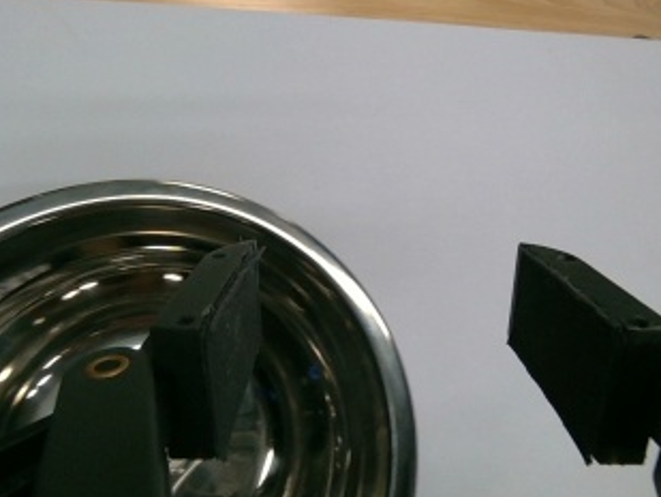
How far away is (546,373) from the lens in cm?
8.5

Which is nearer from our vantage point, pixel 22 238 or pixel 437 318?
pixel 22 238

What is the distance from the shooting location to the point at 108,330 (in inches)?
6.03

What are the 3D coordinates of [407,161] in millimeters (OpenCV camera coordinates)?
(40, -44, 238)

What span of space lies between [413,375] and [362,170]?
100mm

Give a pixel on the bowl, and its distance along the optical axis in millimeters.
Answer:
(11,315), 137 millimeters

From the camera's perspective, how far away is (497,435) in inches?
7.47

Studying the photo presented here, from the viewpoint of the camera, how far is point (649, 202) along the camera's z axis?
0.283m

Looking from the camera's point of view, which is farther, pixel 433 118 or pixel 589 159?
pixel 589 159

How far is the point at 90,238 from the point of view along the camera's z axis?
136 mm

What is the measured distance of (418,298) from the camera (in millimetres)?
205

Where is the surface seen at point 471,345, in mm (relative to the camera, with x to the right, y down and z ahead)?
(63, 43, 203)

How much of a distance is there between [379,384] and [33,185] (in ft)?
0.488

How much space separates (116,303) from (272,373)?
0.056m

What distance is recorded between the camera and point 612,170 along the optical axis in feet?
0.934

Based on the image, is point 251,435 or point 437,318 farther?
point 437,318

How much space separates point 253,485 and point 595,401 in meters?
0.120

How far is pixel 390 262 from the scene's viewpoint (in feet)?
0.686
